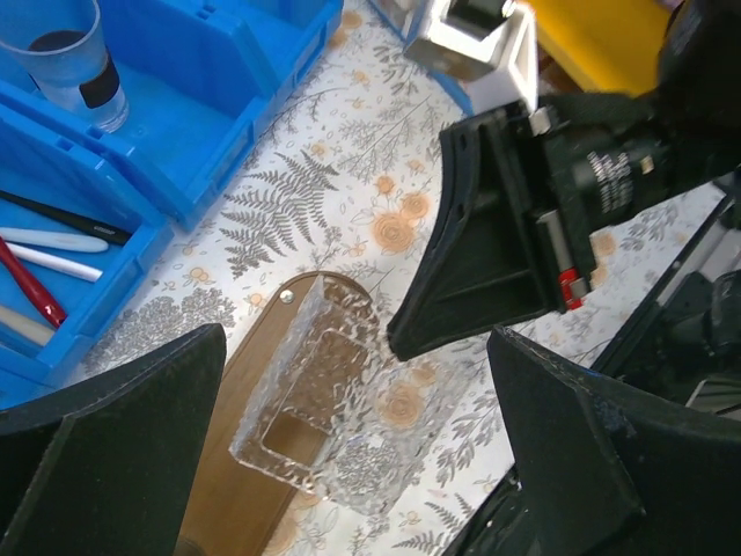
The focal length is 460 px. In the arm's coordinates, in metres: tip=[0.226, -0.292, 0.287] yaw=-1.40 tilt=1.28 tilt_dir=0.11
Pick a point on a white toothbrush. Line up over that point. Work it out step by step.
White toothbrush: at (71, 242)
Spot straight below the gripper: (302, 419)
Offset right in the image ≈ -0.212 m
Offset up in the image ≈ 0.142 m
Image right, in the arm's axes = (cos(yaw), sin(yaw)) = (cos(-1.40), sin(-1.40)) = (0.170, -0.985)
Image up, in the arm's axes = (-sin(yaw), cos(yaw)) = (0.985, 0.170)
Move = offset right · image right + offset up · image up = -0.212 · (0.170, -0.985) + 0.142 · (0.985, 0.170) = (0.104, 0.233) m
Goal = tip + move = (0.226, -0.292) + (0.104, 0.233) = (0.330, -0.059) m
Distance to move = √(0.104² + 0.233²) = 0.255 m
Already lined up (within 0.02 m)? 0.255 ≥ 0.02, so no
